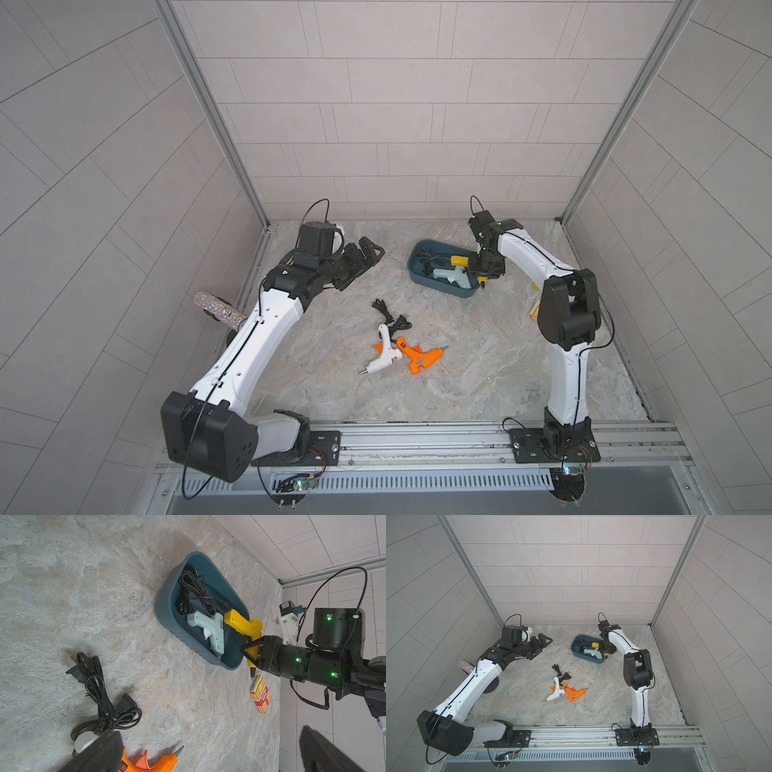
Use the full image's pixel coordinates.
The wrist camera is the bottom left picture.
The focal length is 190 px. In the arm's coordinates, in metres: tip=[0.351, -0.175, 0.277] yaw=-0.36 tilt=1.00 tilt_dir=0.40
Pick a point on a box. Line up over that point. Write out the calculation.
Box: at (166, 608)
Going straight down, the gripper lands at: (69, 687)
Error right in the image ≈ 0.121 m
Error up in the image ≈ 0.118 m
Image right, in the arm's axes = (cos(yaw), sin(yaw)) = (cos(-0.36), sin(-0.36)) = (0.936, -0.352)
Image up, in the arm's axes = (-sin(yaw), cos(yaw)) = (0.352, 0.936)
Move = error right * image right + error up * image up = 0.121 * (0.936, -0.352) + 0.118 * (0.352, 0.936) = (0.155, 0.068) m
New position = tip + move = (0.351, -0.175) + (0.155, 0.068) = (0.506, -0.107) m
Length of the move = sqrt(0.155^2 + 0.068^2) = 0.169 m
Lined up already (within 0.02 m)? 0.169 >= 0.02, so no
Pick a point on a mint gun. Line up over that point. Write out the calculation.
Mint gun: at (210, 627)
Going straight down, the gripper lands at: (69, 687)
Error right in the image ≈ 0.253 m
Error up in the image ≈ 0.102 m
Image right, in the arm's axes = (cos(yaw), sin(yaw)) = (cos(-0.36), sin(-0.36)) = (0.936, -0.352)
Image up, in the arm's axes = (-sin(yaw), cos(yaw)) = (0.352, 0.936)
Move = error right * image right + error up * image up = 0.253 * (0.936, -0.352) + 0.102 * (0.352, 0.936) = (0.273, 0.006) m
New position = tip + move = (0.351, -0.175) + (0.273, 0.006) = (0.624, -0.169) m
Length of the move = sqrt(0.273^2 + 0.006^2) = 0.273 m
Lined up already (within 0.02 m)? 0.273 >= 0.02, so no
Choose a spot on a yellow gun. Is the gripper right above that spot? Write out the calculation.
Yellow gun: at (242, 625)
Going straight down, the gripper lands at: (69, 687)
Error right in the image ≈ 0.307 m
Error up in the image ≈ 0.109 m
Image right, in the arm's axes = (cos(yaw), sin(yaw)) = (cos(-0.36), sin(-0.36)) = (0.936, -0.352)
Image up, in the arm's axes = (-sin(yaw), cos(yaw)) = (0.352, 0.936)
Move = error right * image right + error up * image up = 0.307 * (0.936, -0.352) + 0.109 * (0.352, 0.936) = (0.326, -0.006) m
New position = tip + move = (0.351, -0.175) + (0.326, -0.006) = (0.677, -0.181) m
Length of the move = sqrt(0.326^2 + (-0.006)^2) = 0.326 m
Lined up (within 0.02 m)? 0.326 >= 0.02, so no
